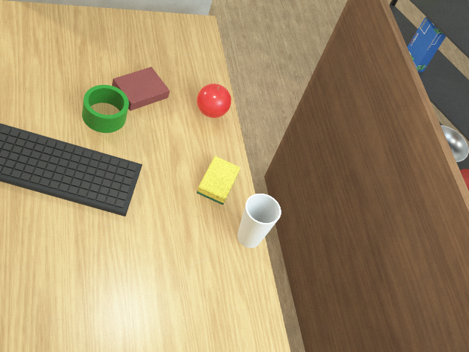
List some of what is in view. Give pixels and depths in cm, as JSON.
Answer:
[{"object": "box", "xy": [141, 87], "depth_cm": 157.4}, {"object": "keyboard", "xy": [67, 170], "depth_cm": 140.5}]

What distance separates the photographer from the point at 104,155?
1449 mm

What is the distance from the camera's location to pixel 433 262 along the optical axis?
1.48 metres

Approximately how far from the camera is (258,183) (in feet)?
8.10

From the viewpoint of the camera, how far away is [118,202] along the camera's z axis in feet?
4.56

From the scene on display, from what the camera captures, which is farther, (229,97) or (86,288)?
(229,97)

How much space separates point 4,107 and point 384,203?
2.923 feet

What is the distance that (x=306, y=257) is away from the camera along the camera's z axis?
2124 mm

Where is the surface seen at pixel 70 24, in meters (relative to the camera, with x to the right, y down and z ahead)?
(-0.390, -0.360, 1.671)

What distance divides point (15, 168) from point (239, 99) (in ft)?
4.63

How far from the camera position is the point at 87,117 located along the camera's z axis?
1.49 m

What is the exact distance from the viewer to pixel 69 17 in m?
1.68

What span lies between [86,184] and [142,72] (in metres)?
0.34

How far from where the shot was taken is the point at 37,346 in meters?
1.20

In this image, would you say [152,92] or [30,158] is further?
[152,92]

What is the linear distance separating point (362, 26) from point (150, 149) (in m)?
0.66

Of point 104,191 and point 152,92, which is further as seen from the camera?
point 152,92

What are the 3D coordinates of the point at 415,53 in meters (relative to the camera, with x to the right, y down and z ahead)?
(0.596, -0.405, 2.315)
